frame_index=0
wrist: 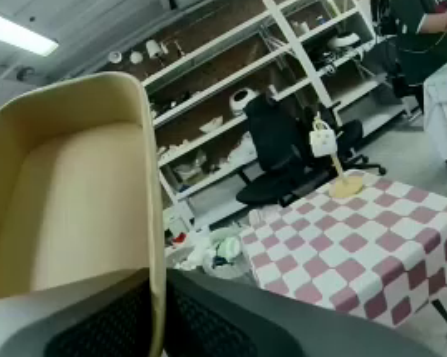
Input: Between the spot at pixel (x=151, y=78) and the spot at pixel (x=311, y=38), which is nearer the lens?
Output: spot at pixel (x=151, y=78)
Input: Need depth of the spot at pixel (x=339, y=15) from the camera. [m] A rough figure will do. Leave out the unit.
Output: 2.4
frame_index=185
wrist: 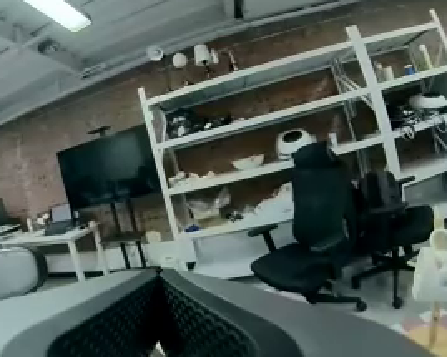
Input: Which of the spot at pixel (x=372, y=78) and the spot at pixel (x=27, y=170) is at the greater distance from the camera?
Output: spot at pixel (x=27, y=170)
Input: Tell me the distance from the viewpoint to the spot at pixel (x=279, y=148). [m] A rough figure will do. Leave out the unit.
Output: 2.2
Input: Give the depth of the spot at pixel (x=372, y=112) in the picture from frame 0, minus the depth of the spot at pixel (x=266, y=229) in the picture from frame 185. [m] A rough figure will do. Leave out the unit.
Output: 1.3
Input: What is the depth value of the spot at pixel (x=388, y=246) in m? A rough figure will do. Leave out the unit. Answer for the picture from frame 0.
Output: 0.7
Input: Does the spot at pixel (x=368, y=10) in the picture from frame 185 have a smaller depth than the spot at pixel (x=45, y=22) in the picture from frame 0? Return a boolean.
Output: False
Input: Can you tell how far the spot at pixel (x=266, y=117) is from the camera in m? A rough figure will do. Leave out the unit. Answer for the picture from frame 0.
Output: 2.3
